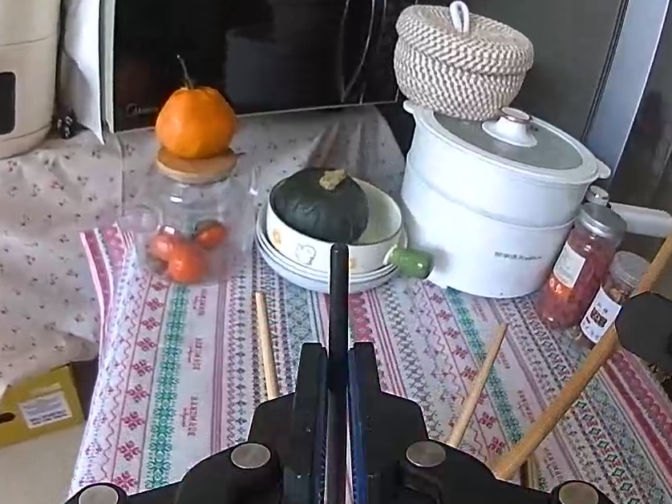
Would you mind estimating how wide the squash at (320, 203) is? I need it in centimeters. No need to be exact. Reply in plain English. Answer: Looks like 11 centimetres.
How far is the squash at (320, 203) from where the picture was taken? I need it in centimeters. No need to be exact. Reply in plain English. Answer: I'd say 51 centimetres.
